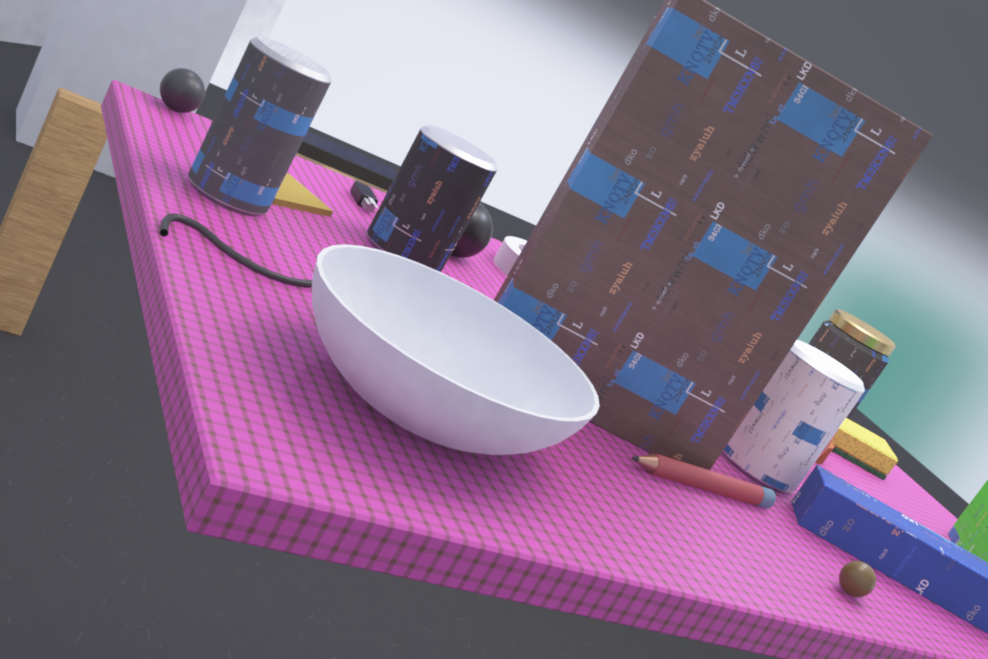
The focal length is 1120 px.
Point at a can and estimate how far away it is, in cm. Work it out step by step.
Location: (431, 197)
Endpoints: (394, 180), (469, 220)
Span in the image = sqrt((469 - 394)**2 + (220 - 180)**2) = 85 px
Physical span ~ 7.2 cm
Distance = focal length * physical span / span in the image = 1120 * 7.2 / 85 = 94.9 cm
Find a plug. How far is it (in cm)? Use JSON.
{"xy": [364, 197], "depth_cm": 104.6}
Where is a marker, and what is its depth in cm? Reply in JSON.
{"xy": [706, 480], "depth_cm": 81.5}
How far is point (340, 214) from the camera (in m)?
0.991
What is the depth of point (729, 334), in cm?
80.9
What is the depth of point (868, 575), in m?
0.773
